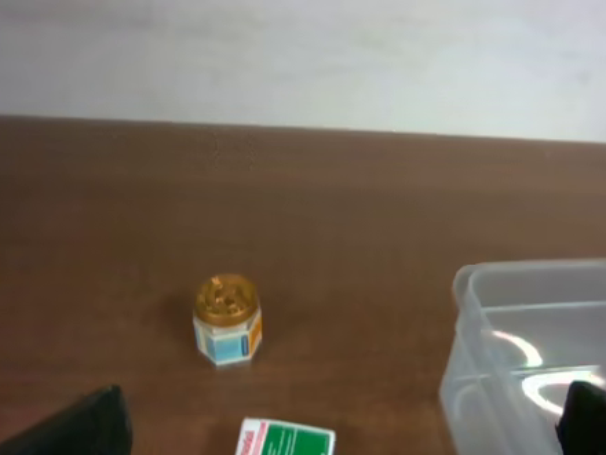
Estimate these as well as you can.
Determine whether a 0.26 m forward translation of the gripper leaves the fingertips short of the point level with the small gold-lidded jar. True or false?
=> False.
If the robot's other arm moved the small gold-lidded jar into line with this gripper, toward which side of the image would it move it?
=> Right.
